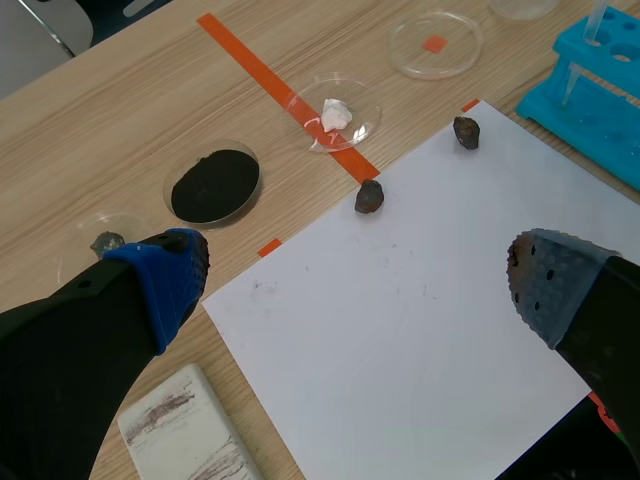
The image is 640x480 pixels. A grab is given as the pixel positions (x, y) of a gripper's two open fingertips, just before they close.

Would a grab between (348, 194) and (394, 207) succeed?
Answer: Yes

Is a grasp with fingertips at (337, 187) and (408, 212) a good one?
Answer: Yes

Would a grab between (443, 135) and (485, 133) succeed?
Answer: Yes

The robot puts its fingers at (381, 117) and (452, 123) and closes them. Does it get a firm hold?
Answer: No

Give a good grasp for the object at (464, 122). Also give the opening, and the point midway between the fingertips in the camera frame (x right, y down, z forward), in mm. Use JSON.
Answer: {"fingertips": [[438, 133], [492, 141]], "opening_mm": 44, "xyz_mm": [118, -92, 328]}

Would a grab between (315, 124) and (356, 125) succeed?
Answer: Yes

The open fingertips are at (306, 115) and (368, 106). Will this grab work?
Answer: Yes

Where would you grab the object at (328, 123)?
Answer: [[312, 119], [362, 119]]

